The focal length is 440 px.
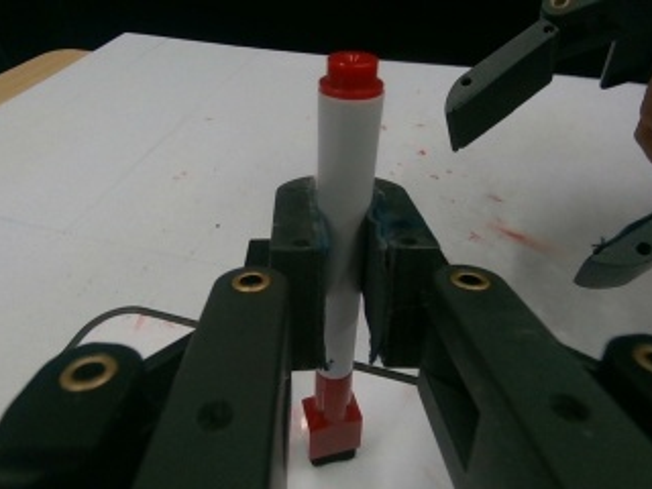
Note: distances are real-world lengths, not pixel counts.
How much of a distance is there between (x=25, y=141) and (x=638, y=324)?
36.9 cm

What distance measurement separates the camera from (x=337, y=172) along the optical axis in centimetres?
8.9

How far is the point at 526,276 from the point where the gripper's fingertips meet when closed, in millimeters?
137

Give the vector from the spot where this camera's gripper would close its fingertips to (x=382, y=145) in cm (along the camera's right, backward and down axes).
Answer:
(3.5, -18.7, -6.1)

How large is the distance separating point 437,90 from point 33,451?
364 mm

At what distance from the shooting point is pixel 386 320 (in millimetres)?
86

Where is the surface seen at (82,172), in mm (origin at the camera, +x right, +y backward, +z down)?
(-151, -268, -45)

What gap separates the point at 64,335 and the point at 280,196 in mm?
133

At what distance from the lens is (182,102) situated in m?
0.340

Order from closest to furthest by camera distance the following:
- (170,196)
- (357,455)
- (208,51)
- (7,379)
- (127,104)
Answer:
(357,455)
(7,379)
(170,196)
(127,104)
(208,51)

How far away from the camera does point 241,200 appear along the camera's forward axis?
0.814 ft

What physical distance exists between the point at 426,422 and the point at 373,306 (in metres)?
0.078

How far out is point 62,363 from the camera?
6.0 cm

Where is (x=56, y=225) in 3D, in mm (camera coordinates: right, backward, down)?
(-143, -230, -10)

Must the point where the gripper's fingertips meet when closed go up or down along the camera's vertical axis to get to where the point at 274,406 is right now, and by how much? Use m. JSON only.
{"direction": "down", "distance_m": 0.024}

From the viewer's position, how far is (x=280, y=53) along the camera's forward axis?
0.416 m

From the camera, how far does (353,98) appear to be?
0.081 metres

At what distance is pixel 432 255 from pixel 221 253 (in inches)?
5.95

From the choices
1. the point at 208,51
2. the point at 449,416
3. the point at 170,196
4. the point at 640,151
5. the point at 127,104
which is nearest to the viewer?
the point at 449,416

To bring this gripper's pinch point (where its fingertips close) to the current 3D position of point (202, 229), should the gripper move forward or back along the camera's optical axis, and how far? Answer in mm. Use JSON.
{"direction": "forward", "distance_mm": 122}

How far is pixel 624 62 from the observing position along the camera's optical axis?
16.9 cm

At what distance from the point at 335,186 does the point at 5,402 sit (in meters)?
0.152

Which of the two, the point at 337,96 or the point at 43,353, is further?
the point at 43,353

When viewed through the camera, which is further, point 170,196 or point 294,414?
point 170,196

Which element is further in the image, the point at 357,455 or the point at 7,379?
the point at 7,379

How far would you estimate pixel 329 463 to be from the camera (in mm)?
140

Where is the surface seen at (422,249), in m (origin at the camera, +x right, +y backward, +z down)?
(0.018, -0.082, 0.001)
